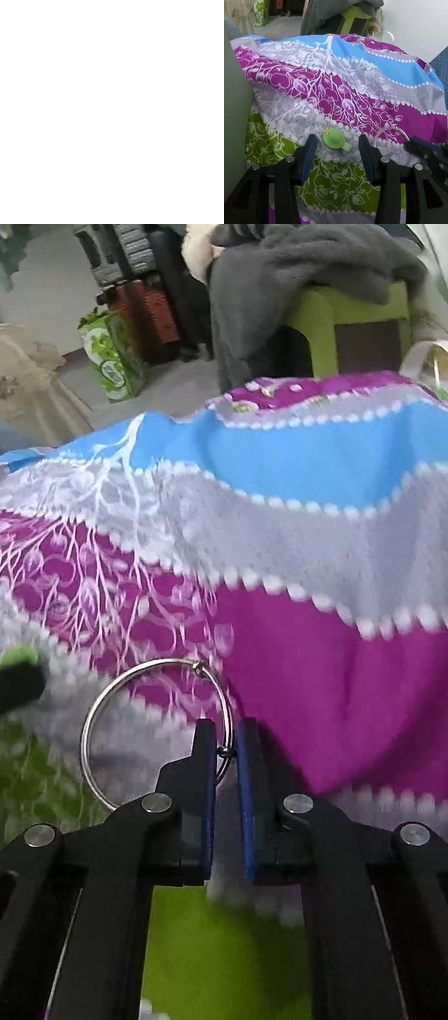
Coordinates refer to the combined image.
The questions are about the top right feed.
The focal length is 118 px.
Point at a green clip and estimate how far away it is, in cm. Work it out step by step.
Location: (334, 139)
Edges: (335, 149), (338, 129)
Span in the image = √((338 - 335)² + (149 - 129)²) = 20 px
Real span ≈ 2.2 cm
Distance = focal length · real span / span in the image = 118 · 2.2 / 20 = 13.0 cm
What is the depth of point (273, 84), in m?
0.11
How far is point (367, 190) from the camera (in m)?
0.11
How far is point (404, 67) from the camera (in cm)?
19.9
